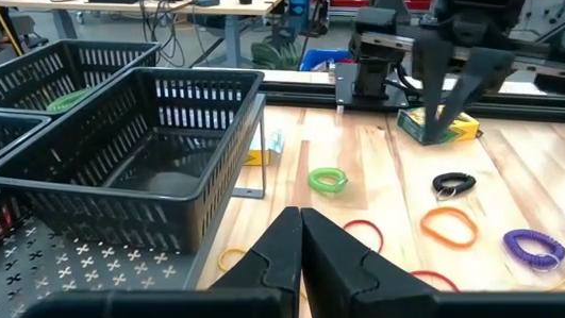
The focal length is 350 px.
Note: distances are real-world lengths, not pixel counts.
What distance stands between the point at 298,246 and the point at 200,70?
22.9 centimetres

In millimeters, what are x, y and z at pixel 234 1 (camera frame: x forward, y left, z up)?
(1808, 253, 825)

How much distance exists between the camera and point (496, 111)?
611 millimetres

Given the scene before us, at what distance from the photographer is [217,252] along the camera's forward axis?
362mm

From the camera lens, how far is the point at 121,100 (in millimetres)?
264

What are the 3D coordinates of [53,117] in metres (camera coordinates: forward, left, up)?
(0.209, 0.143, 0.026)

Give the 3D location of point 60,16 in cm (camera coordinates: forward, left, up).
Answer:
(215.4, 142.6, 91.4)

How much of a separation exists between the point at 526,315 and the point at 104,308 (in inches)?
1.70

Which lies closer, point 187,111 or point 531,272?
point 187,111

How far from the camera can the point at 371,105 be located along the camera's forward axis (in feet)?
2.012

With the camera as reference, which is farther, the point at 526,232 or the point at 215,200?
the point at 526,232

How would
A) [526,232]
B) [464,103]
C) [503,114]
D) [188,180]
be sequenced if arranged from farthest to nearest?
1. [503,114]
2. [526,232]
3. [464,103]
4. [188,180]

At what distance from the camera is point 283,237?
82mm

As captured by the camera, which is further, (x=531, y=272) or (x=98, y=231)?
(x=531, y=272)

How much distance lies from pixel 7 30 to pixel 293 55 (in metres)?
1.903

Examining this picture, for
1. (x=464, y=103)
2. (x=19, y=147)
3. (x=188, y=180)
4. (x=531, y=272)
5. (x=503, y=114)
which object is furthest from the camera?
(x=503, y=114)

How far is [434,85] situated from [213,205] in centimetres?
20.0

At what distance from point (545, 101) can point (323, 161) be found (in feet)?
1.441

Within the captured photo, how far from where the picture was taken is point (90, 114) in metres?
0.229

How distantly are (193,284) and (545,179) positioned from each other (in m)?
0.499

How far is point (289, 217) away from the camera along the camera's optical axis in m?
0.096

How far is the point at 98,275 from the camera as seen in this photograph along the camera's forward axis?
0.175 meters

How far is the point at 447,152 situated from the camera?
523mm
